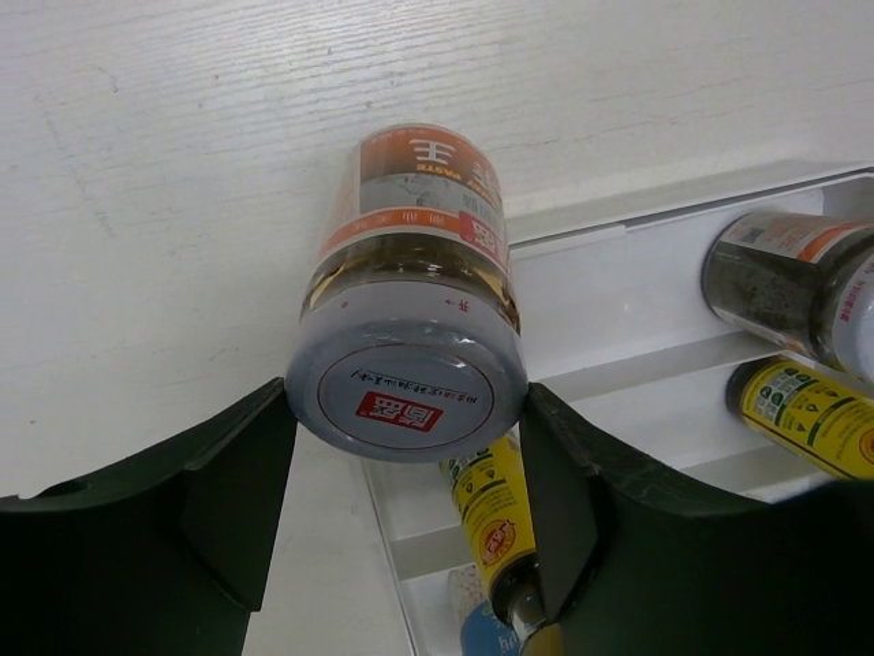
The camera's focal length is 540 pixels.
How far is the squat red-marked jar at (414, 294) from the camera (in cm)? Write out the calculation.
Real size ≈ 5.5 cm
Edge pixels: (314, 270), (520, 321)
Size in the image = sqrt((520 - 314)^2 + (321 - 270)^2) = 212 px
Distance from the camera = focal length * real size / size in the image = 540 * 5.5 / 212 = 14.0 cm
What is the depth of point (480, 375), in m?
0.12
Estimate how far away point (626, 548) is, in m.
0.07
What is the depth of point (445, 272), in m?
0.13
